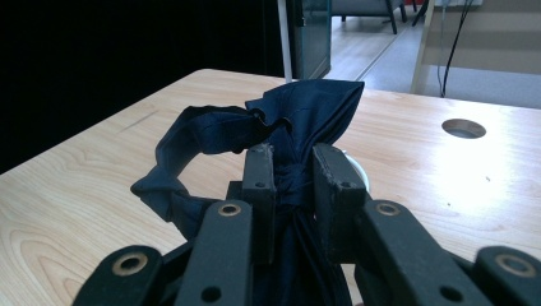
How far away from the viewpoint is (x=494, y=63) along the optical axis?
120.1cm

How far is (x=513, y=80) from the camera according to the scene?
1757mm

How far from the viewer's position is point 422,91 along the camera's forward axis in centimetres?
154.2

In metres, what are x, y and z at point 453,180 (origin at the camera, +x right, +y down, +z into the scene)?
(0.194, 0.029, 0.291)

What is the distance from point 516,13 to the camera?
108.0 cm

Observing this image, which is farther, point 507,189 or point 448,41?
point 448,41

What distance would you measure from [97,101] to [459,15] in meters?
1.499

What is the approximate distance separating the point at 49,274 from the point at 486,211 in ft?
1.344

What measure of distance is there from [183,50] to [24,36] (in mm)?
598

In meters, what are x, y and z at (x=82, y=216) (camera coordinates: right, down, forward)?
(-0.212, 0.072, 0.311)

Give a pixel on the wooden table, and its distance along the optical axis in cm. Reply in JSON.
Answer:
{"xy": [77, 191], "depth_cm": 34.7}

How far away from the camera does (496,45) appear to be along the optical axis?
1.163m

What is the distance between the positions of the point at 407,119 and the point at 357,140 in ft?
0.301

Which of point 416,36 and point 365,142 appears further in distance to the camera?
point 416,36

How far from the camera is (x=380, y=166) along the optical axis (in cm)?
32.1

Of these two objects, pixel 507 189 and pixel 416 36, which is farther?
pixel 416 36

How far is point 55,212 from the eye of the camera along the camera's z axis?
32.1 cm

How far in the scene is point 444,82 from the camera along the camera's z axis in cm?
134.2
